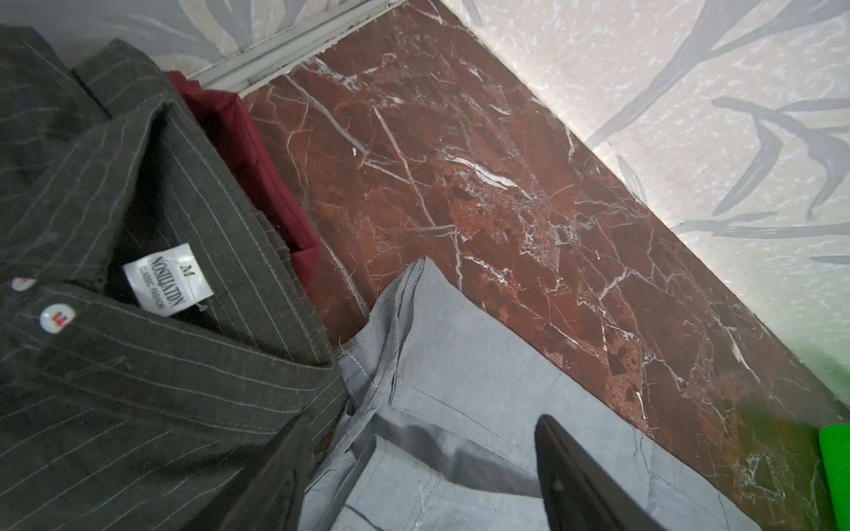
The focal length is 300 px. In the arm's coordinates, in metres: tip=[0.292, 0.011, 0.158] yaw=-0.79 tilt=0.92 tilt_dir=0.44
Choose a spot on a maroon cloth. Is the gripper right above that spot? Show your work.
Maroon cloth: at (219, 111)
Going straight down, the gripper lands at: (345, 413)
Gap right in the picture ≈ -0.113 m
Gap up in the picture ≈ 0.196 m
Picture right, in the arm's axes = (cos(yaw), sin(yaw)) = (cos(-0.79), sin(-0.79)) = (0.704, -0.710)
Picture up, in the arm's axes = (-sin(yaw), cos(yaw)) = (0.710, 0.704)
Move = gap right · picture right + gap up · picture up = -0.113 · (0.704, -0.710) + 0.196 · (0.710, 0.704) = (0.060, 0.218) m
Target = tip + move = (0.292, 0.011) + (0.060, 0.218) = (0.352, 0.229) m
Distance to move = √(0.060² + 0.218²) = 0.226 m
Lined up (within 0.02 m)? 0.226 ≥ 0.02, so no
